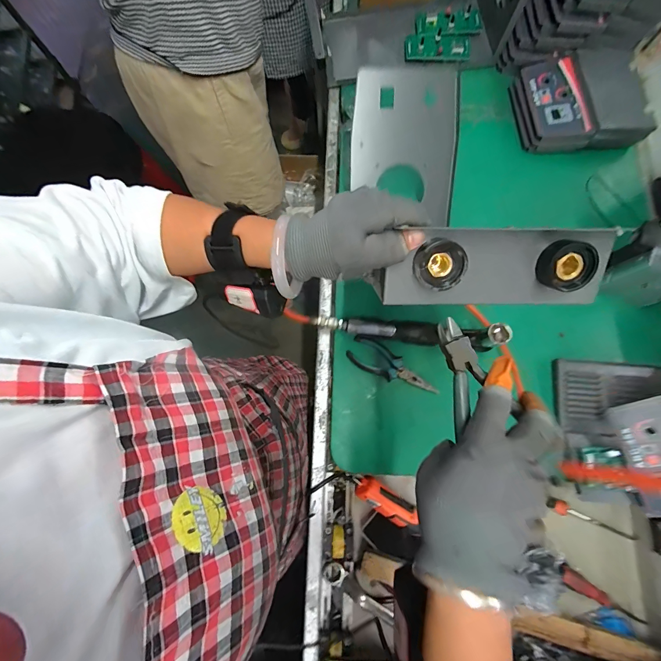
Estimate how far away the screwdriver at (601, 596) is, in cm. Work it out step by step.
Edges: (561, 564), (643, 624)
Physical span parallel to the image plane ~ 17.4 cm
Apparent span = sqrt((643 - 561)**2 + (624 - 564)**2) = 102 px
Focal length ~ 320 px
Distance from the camera = focal length * physical span / apparent span = 320 * 17.4 / 102 = 54.6 cm
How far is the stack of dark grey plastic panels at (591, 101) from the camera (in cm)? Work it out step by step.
Edges: (510, 100), (645, 100)
Physical span parallel to the image plane ~ 27.2 cm
Apparent span = 645 - 510 = 135 px
Distance from the camera = focal length * physical span / apparent span = 320 * 27.2 / 135 = 64.5 cm
